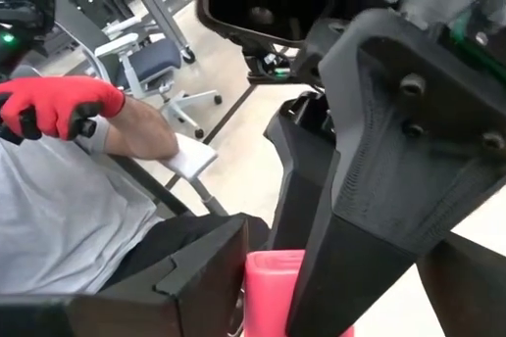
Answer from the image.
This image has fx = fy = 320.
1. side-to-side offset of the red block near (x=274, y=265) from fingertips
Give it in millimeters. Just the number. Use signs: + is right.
-18
